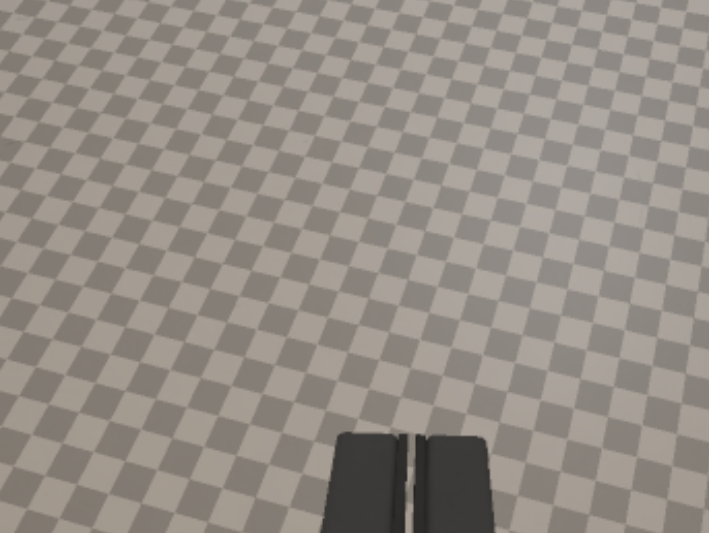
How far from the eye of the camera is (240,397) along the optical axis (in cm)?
29.7

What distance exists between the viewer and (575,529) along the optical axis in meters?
0.27

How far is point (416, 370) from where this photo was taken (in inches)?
11.70

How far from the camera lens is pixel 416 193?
33.3 centimetres

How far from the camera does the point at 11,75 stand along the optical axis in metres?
0.38

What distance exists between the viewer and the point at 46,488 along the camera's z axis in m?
0.29
